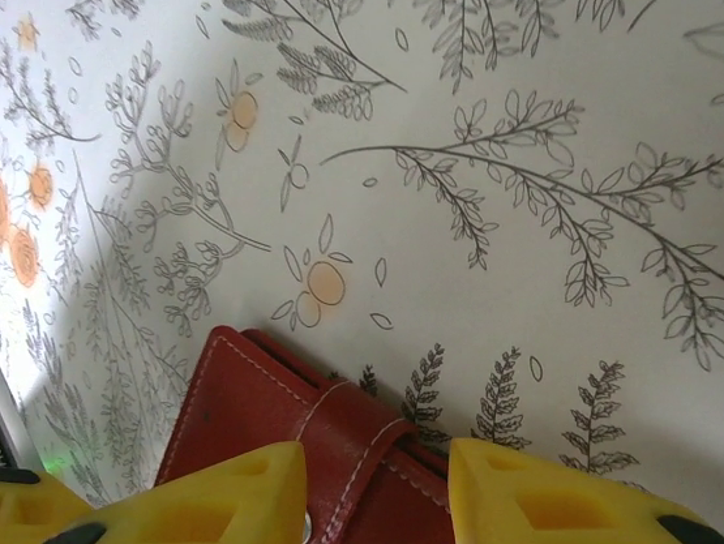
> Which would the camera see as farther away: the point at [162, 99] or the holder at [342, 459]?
the point at [162, 99]
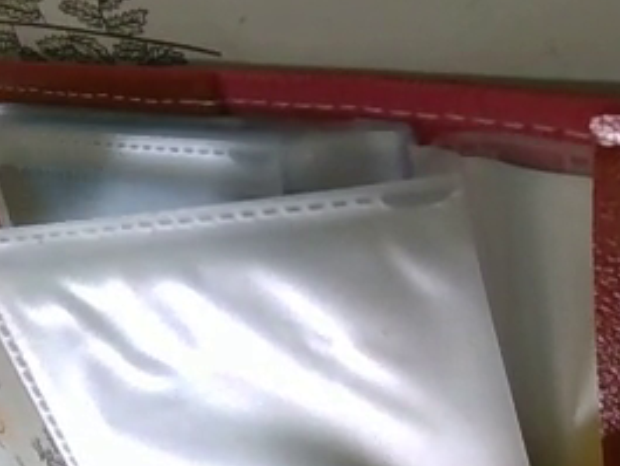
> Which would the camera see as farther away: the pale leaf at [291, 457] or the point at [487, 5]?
the pale leaf at [291, 457]
